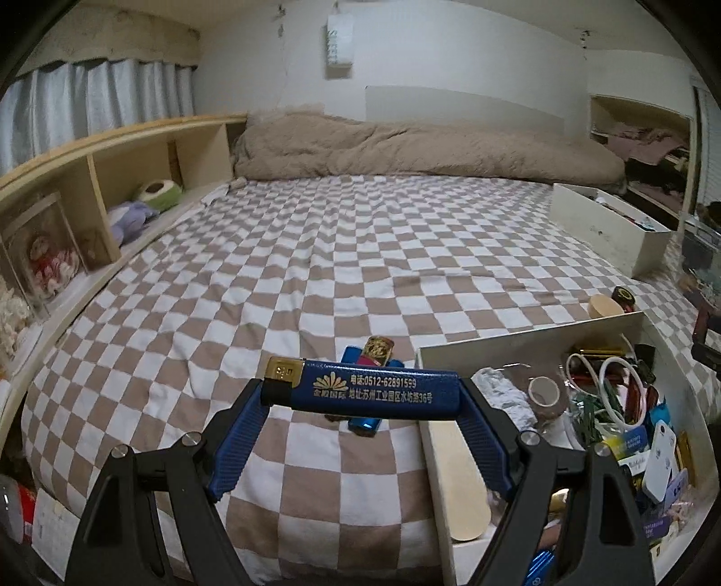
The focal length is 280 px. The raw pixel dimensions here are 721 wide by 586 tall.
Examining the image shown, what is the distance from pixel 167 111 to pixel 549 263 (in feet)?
4.70

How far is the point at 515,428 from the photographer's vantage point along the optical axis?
74 millimetres

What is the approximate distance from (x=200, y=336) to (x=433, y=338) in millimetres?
256

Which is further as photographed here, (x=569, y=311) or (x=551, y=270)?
(x=551, y=270)

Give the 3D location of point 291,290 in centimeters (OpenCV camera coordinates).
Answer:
(-8.8, -2.5, 35.9)

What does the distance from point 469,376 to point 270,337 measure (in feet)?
0.65

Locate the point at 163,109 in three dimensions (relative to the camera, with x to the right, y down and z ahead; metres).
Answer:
(-0.816, -0.838, 0.710)

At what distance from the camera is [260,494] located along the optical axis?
0.15 m

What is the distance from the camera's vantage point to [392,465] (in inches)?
6.70

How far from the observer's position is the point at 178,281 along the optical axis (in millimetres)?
372

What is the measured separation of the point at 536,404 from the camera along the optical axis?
0.17 meters

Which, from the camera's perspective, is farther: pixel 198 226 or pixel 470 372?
pixel 198 226

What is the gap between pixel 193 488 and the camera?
50mm

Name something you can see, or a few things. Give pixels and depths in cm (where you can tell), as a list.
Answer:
- beige duvet (406, 144): 94.0 cm
- blue lighter (361, 391): 10.3 cm
- wooden shelf (113, 162)
- white container (519, 338): 19.6 cm

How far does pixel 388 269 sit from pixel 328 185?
0.56 m

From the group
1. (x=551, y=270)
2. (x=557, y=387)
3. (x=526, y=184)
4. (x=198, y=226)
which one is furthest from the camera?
(x=526, y=184)

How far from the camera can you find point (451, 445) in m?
0.17

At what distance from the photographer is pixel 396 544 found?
0.12 meters
